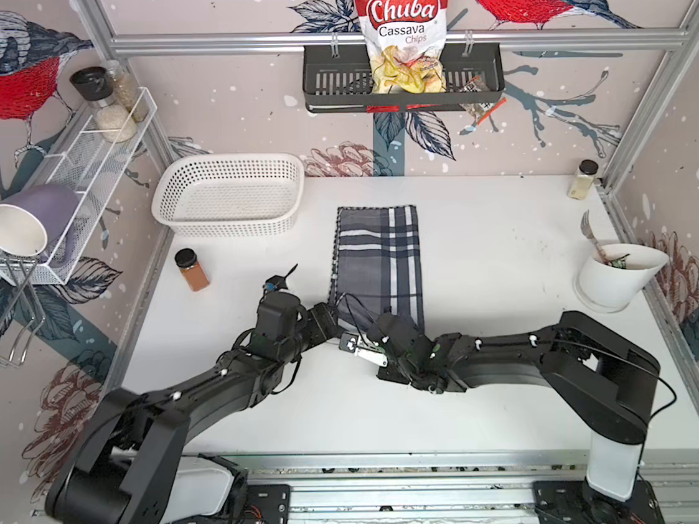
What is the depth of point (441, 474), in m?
0.806
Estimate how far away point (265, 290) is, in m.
0.817
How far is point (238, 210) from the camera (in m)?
1.184
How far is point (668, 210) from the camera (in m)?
1.108
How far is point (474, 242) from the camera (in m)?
1.110
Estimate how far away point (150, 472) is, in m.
0.426
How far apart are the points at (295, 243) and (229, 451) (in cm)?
47.6
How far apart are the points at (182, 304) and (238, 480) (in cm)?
45.7
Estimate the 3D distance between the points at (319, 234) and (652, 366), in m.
0.772
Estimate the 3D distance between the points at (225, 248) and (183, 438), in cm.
69.0
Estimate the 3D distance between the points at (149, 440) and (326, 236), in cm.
70.3
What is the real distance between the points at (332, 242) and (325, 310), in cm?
30.4
